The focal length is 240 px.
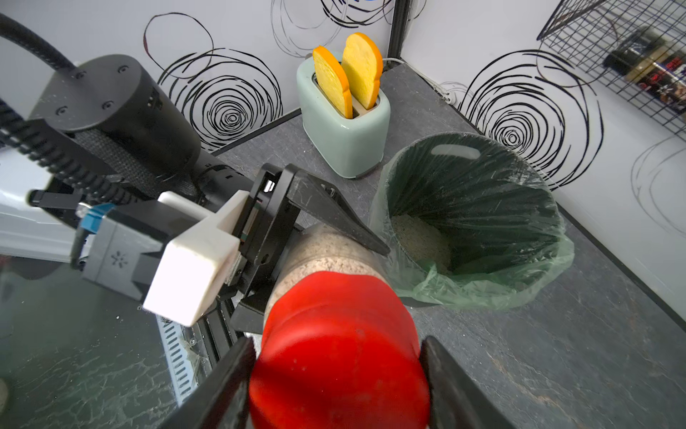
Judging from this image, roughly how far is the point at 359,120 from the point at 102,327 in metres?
0.632

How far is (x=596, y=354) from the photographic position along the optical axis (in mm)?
426

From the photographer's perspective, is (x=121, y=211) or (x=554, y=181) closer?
(x=121, y=211)

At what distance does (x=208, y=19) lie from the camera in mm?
474

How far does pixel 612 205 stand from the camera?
0.483 m

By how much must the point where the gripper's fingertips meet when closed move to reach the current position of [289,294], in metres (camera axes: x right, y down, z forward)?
(-0.020, -0.020, 0.003)

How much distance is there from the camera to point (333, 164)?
565 mm

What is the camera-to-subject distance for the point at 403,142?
624 mm

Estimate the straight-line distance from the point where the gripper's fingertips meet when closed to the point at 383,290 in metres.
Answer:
0.029

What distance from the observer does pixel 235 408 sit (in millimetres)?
79

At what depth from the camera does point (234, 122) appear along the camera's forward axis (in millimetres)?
667

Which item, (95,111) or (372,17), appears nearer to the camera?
(95,111)

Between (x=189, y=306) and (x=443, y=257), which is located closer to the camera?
(x=189, y=306)

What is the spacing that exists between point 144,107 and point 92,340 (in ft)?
1.846

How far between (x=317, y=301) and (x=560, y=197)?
2.334ft

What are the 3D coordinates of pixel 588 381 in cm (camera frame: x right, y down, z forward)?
(43.5, 26.9, 41.1)

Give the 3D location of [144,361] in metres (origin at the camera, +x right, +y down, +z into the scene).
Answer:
(-0.359, 0.258, 0.448)

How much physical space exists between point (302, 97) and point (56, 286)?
0.648 meters

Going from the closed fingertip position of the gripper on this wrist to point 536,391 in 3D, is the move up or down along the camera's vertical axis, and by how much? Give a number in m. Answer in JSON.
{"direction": "down", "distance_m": 0.232}

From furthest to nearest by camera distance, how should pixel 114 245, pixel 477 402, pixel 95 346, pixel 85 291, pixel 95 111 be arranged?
pixel 85 291
pixel 95 346
pixel 95 111
pixel 114 245
pixel 477 402

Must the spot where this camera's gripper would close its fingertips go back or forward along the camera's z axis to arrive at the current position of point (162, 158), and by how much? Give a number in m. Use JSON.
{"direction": "forward", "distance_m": 0.072}

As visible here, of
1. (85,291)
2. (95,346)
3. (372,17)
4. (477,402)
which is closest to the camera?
(477,402)

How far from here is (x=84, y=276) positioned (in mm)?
96

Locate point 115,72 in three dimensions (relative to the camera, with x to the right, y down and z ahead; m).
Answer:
(-0.132, -0.079, 0.143)

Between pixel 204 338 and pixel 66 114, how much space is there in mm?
439

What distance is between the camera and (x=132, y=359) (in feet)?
1.477

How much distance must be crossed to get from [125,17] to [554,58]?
2.595 ft
